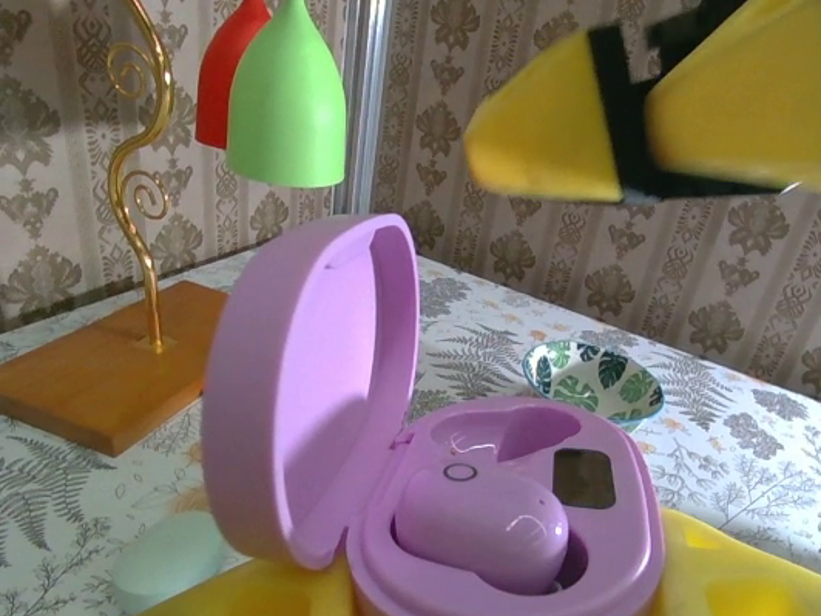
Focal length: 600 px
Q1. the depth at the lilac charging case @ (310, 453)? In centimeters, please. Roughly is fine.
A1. I'd say 8 cm.

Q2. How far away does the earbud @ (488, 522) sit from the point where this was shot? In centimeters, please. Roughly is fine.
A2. Estimated at 7 cm.

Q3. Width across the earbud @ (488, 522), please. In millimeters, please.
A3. Looks like 13 mm.

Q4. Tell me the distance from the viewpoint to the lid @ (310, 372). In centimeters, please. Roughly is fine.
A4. About 8 cm from the camera.

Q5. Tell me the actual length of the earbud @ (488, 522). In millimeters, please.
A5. It measures roughly 20 mm.

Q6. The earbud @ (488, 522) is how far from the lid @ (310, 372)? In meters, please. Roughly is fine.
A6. Looks like 0.03 m.

